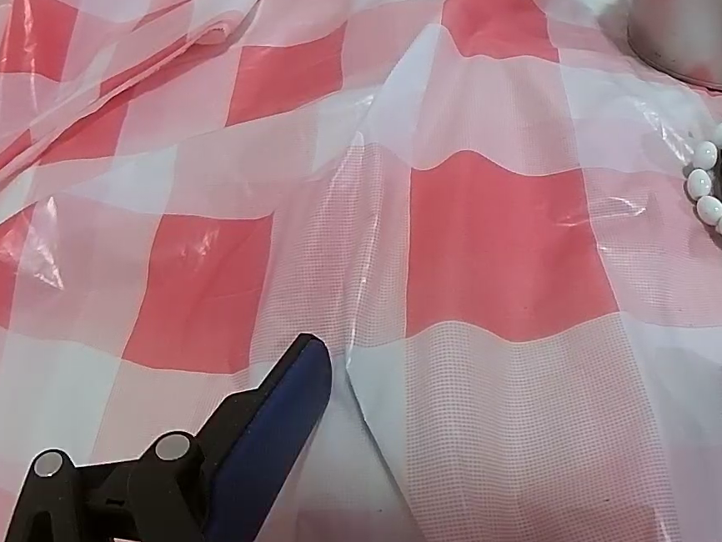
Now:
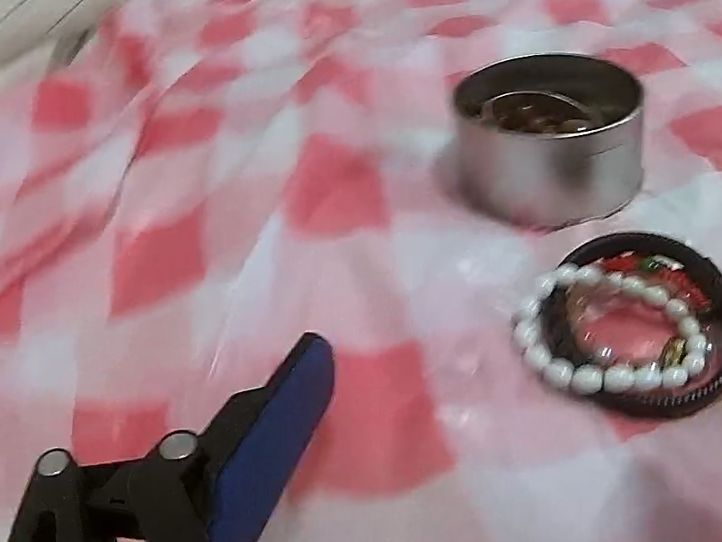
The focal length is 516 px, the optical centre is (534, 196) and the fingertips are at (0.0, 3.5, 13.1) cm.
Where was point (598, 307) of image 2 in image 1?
out of view
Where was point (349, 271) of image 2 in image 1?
[509, 91]
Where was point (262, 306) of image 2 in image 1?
[406, 112]
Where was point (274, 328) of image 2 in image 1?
[417, 136]
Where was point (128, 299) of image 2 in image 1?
[248, 110]
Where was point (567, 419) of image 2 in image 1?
out of view
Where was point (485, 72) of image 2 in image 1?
out of view
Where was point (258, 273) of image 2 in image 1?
[405, 83]
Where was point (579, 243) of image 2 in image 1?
out of view
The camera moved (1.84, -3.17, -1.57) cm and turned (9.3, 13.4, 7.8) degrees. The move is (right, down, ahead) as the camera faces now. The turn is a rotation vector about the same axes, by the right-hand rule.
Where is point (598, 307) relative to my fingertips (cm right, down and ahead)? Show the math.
Match in image 1: out of view, so can't triangulate
Depth by eye ≈ 19.7 cm
Right of the camera = (x − centre x) × depth ÷ focal length = (598 − 534) × 19.7 ÷ 516 = 2.4 cm
Down from the camera = (y − centre y) × depth ÷ focal length = (307 − 196) × 19.7 ÷ 516 = 4.2 cm
Offset = (right, down, depth) − fingertips = (2.4, 4.2, 19.7) − (0.0, 3.5, 13.1) = (2.4, 0.7, 6.6) cm
If I closed now, would that point be between the fingertips? no
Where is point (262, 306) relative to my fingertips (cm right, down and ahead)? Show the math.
Match in image 1: (406, 112)
Lens distortion: too large to triangulate
Depth by eye ≈ 15.3 cm
Right of the camera ≈ -9.1 cm
Down from the camera ≈ 3.7 cm
Offset = (right, down, depth) − fingertips = (-9.1, 3.7, 15.3) − (0.0, 3.5, 13.1) = (-9.1, 0.2, 2.2) cm
If I closed now, would that point be between the fingertips? no
